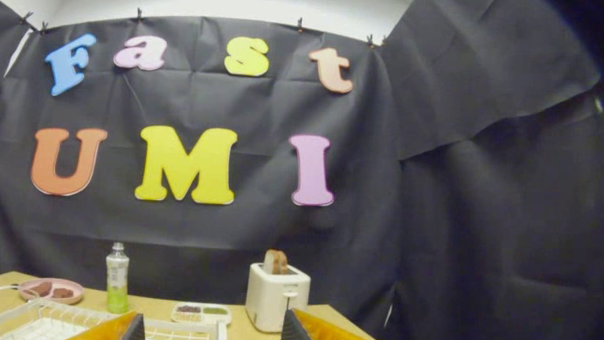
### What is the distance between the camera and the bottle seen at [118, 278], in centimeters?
52.9

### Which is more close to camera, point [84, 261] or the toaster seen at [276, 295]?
toaster seen at [276, 295]

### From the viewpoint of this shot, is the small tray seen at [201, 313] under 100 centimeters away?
Yes

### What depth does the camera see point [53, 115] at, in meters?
0.745

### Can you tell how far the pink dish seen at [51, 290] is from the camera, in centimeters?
48.8

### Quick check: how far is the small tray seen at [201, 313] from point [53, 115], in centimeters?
98.3

